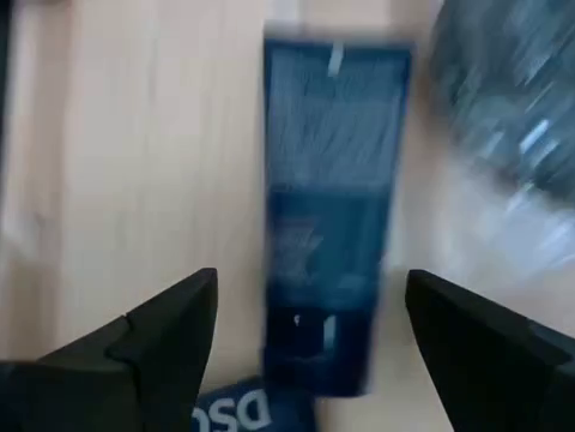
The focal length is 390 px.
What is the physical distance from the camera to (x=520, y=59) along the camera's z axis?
116 millimetres

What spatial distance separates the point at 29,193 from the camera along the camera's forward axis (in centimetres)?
12.7

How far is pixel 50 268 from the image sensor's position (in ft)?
0.404

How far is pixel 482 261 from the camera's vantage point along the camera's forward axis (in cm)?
11.5

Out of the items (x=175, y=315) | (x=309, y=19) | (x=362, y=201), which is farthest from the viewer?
(x=309, y=19)

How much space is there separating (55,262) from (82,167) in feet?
0.105

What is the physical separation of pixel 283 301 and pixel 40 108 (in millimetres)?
108

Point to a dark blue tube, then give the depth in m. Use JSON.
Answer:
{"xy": [334, 216], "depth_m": 0.099}

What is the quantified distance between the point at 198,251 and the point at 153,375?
2.29 inches

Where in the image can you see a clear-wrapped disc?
(563,109)

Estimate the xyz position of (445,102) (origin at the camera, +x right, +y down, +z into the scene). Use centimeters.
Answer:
(4.7, -3.4, 11.7)

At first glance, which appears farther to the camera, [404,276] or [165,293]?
[404,276]

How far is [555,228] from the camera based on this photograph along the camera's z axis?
0.114 meters

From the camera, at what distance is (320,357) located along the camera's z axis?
0.090 m

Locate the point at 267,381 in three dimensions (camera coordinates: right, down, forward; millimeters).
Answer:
(-5, 40, 95)

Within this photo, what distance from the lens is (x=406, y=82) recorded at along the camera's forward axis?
0.119 m

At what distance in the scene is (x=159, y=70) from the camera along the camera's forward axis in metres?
0.130

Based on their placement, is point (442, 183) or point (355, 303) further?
point (442, 183)

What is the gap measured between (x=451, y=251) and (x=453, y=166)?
2.6 cm
